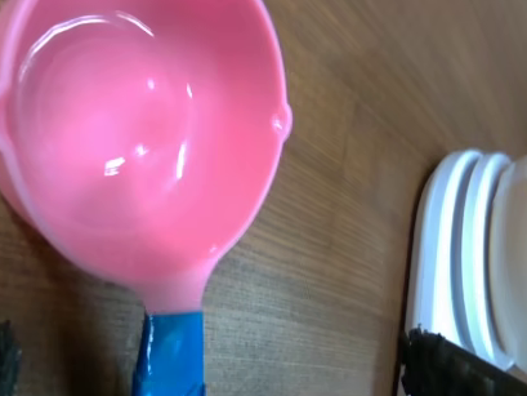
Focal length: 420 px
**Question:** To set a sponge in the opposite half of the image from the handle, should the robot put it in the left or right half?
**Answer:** right

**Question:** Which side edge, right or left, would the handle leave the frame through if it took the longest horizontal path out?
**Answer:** right

